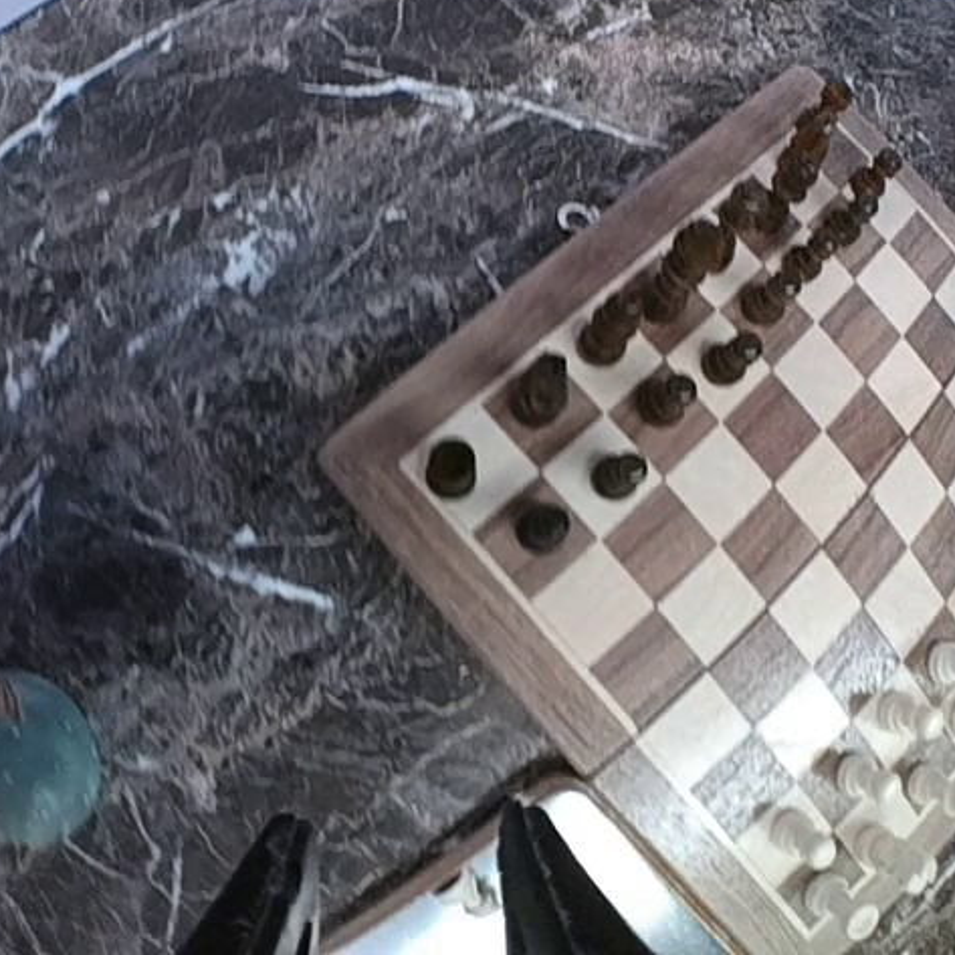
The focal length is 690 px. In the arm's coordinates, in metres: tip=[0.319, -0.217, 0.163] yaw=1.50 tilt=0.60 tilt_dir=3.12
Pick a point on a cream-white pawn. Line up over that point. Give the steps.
Cream-white pawn: at (861, 778)
Spot straight below the gripper: (423, 698)
Gap right in the picture ≈ 0.155 m
Gap up in the picture ≈ -0.038 m
Picture right, in the arm's axes = (cos(yaw), sin(yaw)) = (cos(1.50), sin(1.50)) = (0.071, 0.997)
Picture up, in the arm's axes = (-sin(yaw), cos(yaw)) = (-0.997, 0.071)
Move = gap right × picture right + gap up × picture up = 0.155 × (0.071, 0.997) + (-0.038) × (-0.997, 0.071) = (0.049, 0.152) m
Goal = tip + move = (0.319, -0.217) + (0.049, 0.152) = (0.368, -0.065) m
Length of the move = √(0.049² + 0.152²) = 0.160 m
Already lined up (within 0.02 m)? 0.160 ≥ 0.02, so no
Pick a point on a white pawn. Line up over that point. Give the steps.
White pawn: at (794, 832)
Spot straight below the gripper: (423, 698)
Gap right in the picture ≈ 0.128 m
Gap up in the picture ≈ -0.054 m
Picture right, in the arm's axes = (cos(yaw), sin(yaw)) = (cos(1.50), sin(1.50)) = (0.071, 0.997)
Picture up, in the arm's axes = (-sin(yaw), cos(yaw)) = (-0.997, 0.071)
Move = gap right × picture right + gap up × picture up = 0.128 × (0.071, 0.997) + (-0.054) × (-0.997, 0.071) = (0.063, 0.124) m
Goal = tip + move = (0.319, -0.217) + (0.063, 0.124) = (0.382, -0.093) m
Length of the move = √(0.063² + 0.124²) = 0.139 m
Already lined up (within 0.02 m)? 0.139 ≥ 0.02, so no
